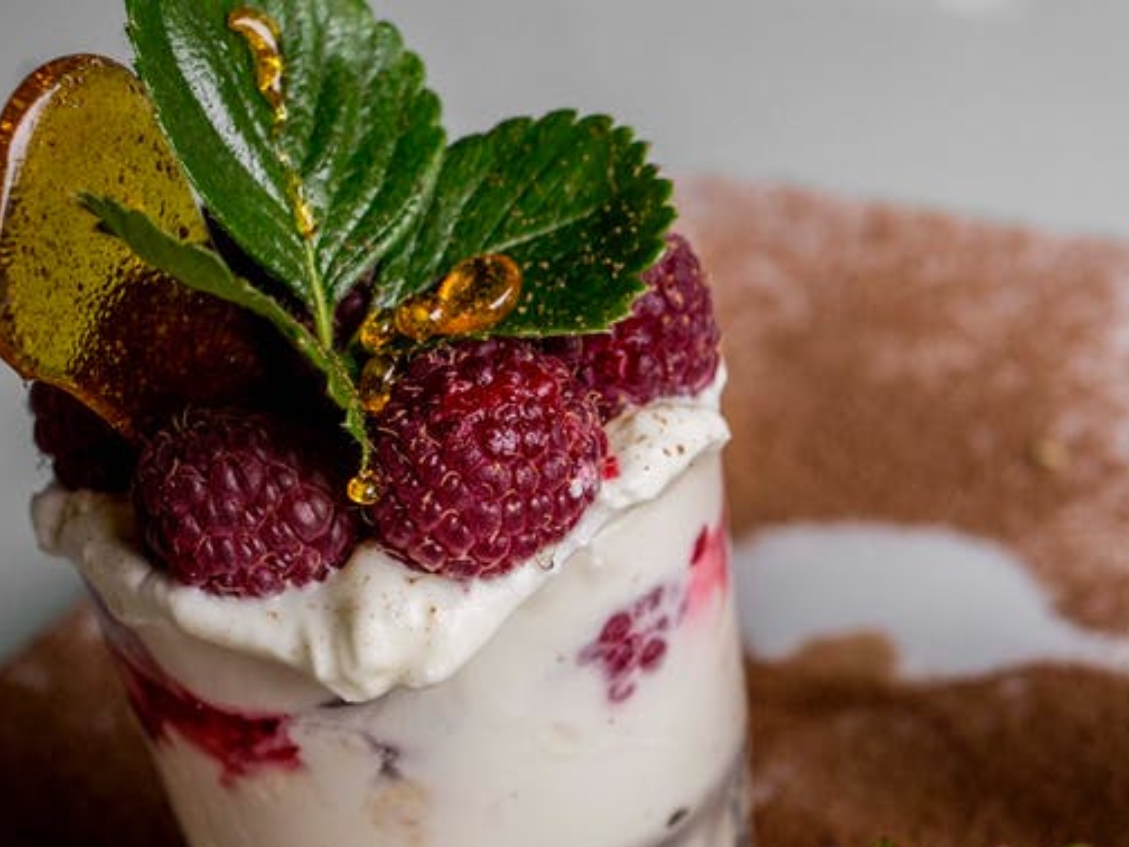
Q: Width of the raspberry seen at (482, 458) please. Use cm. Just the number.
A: 1.9
